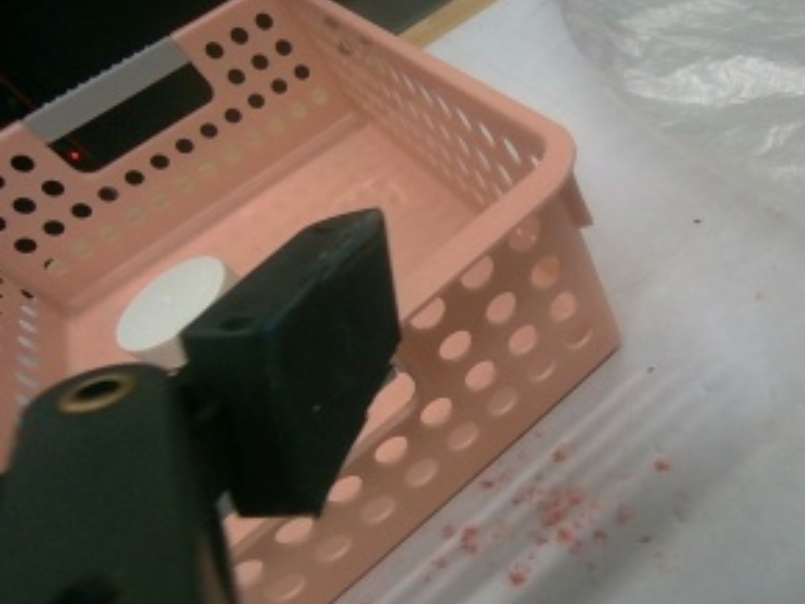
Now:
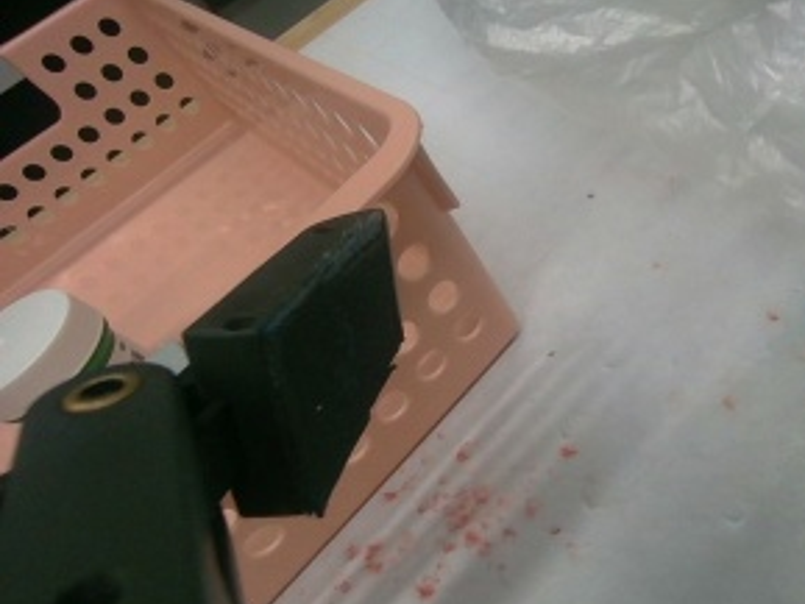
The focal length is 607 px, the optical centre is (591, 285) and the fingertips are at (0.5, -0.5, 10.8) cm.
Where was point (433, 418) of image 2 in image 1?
[533, 417]
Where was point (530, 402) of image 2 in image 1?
[627, 413]
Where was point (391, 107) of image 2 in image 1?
[545, 128]
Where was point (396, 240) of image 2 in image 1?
[532, 252]
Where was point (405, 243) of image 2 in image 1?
[539, 255]
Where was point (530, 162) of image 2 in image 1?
[641, 186]
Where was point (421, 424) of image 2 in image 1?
[523, 421]
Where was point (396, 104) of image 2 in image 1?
[551, 126]
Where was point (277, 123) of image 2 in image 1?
[403, 120]
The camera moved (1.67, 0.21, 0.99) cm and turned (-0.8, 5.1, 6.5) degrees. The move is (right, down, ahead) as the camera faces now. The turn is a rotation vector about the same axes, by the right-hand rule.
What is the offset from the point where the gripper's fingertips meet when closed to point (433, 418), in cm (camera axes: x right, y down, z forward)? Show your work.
Same point in image 1: (533, 417)
Lens distortion: small
Corrected for the turn = (533, 417) rotated by (0.8, -5.1, -6.5) degrees = (493, 418)
Shift in x = 493 - 433 = 60 px
Pixels from centre = 493 - 591 = -98 px
Depth = (focal length · move right - pixels from centre · move ahead) / shift = (607 · 1.67 - (-98) · 0.99) / 60 = (1013.69 - (-97.02)) / 60 = 1110.71 / 60 = 18.5 cm
Right of the camera = (x - centre x) · depth / focal length = (433 - 591) · 18.5 / 607 = -4.8 cm
Down from the camera = (y - centre y) · depth / focal length = (418 - 285) · 18.5 / 607 = 4.1 cm
From the fingertips = (right, down, depth) - fingertips = (-4.8, 4.1, 18.5) - (0.5, -0.5, 10.8) = (-5.3, 4.6, 7.7) cm
If I closed now, would that point be between the fingertips? no
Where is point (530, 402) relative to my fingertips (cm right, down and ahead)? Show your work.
Same point in image 1: (627, 413)
Lens distortion: small
Corrected for the turn = (627, 413) rotated by (0.8, -5.1, -6.5) degrees = (587, 402)
Shift in x = 587 - 530 = 57 px
Pixels from centre = 587 - 591 = -4 px
Depth = (focal length · move right - pixels from centre · move ahead) / shift = (607 · 1.67 - (-4) · 0.99) / 57 = (1013.69 - (-3.96)) / 57 = 1017.65 / 57 = 17.9 cm
Right of the camera = (x - centre x) · depth / focal length = (530 - 591) · 17.9 / 607 = -1.8 cm
Down from the camera = (y - centre y) · depth / focal length = (402 - 285) · 17.9 / 607 = 3.5 cm
From the fingertips = (right, down, depth) - fingertips = (-1.8, 3.5, 17.9) - (0.5, -0.5, 10.8) = (-2.3, 4.0, 7.1) cm
If I closed now, would that point be between the fingertips? no
